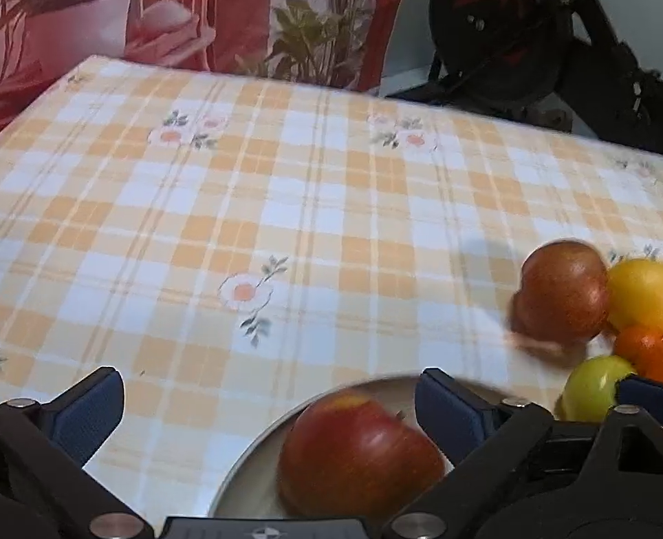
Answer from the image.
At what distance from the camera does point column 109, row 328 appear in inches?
10.6

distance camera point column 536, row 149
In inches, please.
18.7

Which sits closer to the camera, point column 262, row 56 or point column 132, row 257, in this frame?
point column 132, row 257

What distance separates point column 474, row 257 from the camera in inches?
13.9

